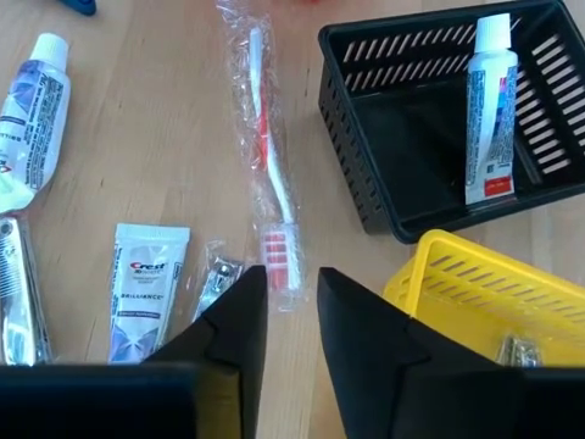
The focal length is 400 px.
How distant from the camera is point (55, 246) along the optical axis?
18.4 centimetres

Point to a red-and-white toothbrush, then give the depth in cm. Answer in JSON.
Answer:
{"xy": [269, 165], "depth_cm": 22.3}

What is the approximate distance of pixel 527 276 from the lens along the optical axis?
0.177m

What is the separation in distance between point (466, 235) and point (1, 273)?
24.7cm

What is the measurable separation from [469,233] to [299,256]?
10.7 cm

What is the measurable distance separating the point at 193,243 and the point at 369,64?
140mm

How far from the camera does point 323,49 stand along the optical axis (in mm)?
193

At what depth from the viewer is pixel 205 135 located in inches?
8.66

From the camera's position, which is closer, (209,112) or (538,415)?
(538,415)

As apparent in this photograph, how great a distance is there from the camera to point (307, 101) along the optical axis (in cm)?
24.3

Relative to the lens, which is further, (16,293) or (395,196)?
(395,196)

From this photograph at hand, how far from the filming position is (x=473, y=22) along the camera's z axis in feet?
0.741

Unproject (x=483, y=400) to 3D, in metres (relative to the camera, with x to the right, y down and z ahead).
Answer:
(0.020, 0.019, 0.043)

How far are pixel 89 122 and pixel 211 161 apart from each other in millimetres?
69

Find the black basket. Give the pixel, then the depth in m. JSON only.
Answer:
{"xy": [395, 135], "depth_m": 0.251}

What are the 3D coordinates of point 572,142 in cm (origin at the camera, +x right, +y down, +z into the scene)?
(16.3, -4.5, 24.3)

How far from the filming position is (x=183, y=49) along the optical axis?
0.232 m

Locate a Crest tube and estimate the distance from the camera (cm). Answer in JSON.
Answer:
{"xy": [148, 287], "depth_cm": 18.1}

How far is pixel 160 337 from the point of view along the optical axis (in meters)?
0.173
